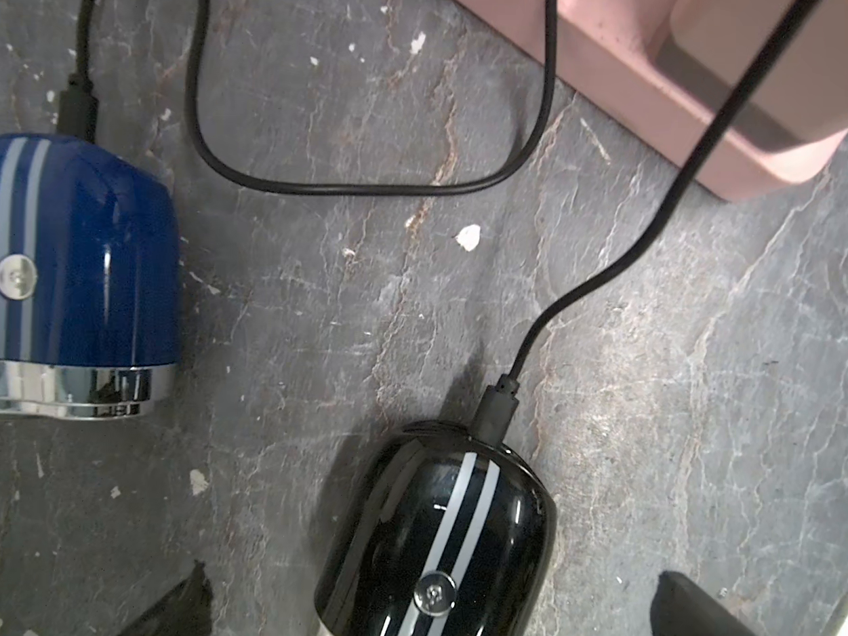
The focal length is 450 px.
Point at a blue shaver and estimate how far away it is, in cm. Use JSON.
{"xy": [57, 271], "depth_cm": 10.9}
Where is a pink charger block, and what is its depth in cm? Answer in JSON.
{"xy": [838, 24], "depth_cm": 7.1}
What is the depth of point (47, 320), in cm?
10.9
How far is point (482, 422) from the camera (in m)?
0.121
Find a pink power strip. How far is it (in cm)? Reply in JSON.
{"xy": [661, 95], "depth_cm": 10.9}
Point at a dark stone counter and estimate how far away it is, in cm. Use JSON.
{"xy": [697, 354], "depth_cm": 13.7}
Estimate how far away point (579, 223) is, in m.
0.135
